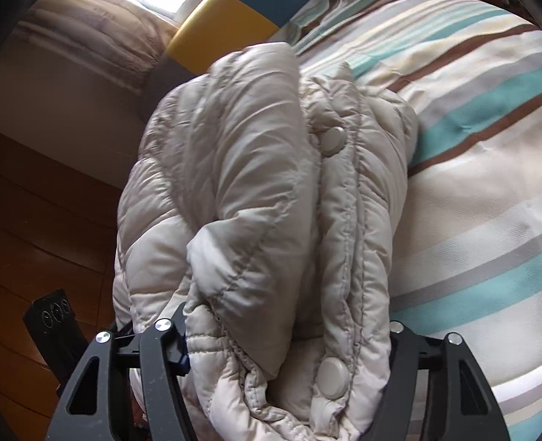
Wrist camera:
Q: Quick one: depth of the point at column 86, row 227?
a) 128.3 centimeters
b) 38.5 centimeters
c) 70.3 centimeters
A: a)
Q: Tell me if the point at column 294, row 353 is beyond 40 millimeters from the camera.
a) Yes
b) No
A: a)
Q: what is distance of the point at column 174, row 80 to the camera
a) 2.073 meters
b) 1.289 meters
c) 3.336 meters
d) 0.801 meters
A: d)
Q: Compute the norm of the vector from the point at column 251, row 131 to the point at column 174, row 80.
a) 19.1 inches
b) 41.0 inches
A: b)
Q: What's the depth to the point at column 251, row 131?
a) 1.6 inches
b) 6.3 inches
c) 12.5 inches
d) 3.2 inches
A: d)
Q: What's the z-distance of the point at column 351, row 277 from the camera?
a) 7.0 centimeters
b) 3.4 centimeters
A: a)
